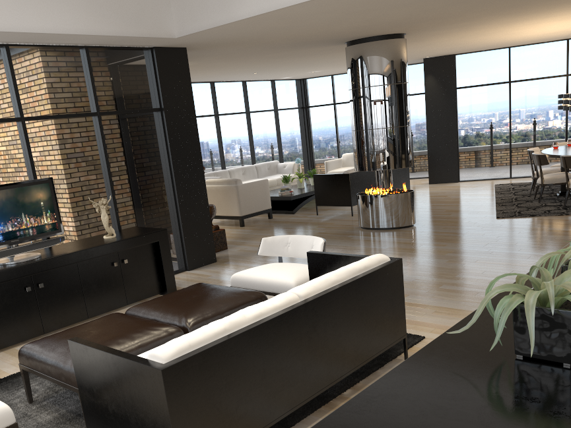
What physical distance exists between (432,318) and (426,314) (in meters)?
0.13

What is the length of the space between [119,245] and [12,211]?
40.7 inches

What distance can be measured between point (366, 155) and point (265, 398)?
20.2 ft

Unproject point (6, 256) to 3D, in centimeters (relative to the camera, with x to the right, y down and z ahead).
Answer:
(-258, 39, 541)

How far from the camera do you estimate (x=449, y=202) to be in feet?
35.1

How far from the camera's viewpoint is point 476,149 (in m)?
13.1

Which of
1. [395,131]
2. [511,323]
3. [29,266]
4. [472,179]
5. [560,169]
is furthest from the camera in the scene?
[472,179]

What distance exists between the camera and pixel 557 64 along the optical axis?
12277mm

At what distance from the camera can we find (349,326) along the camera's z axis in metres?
3.51

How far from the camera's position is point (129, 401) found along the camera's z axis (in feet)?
8.88

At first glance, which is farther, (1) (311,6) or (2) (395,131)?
(2) (395,131)

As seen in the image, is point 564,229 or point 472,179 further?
point 472,179

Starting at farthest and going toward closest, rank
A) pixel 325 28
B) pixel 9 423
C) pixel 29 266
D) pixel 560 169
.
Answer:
pixel 560 169
pixel 325 28
pixel 29 266
pixel 9 423

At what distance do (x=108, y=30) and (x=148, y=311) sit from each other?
10.2 feet

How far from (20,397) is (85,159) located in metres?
3.12

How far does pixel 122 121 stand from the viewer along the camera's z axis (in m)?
6.88

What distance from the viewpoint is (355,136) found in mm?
8819

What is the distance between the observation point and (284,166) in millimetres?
14003

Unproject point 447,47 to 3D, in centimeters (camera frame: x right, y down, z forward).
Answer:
(302, -308, 1123)

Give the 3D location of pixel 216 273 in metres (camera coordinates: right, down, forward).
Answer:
(-0.86, 0.74, 7.22)

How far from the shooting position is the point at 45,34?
5609 mm

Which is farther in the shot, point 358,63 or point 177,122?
point 358,63

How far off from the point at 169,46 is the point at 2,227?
3.04 m
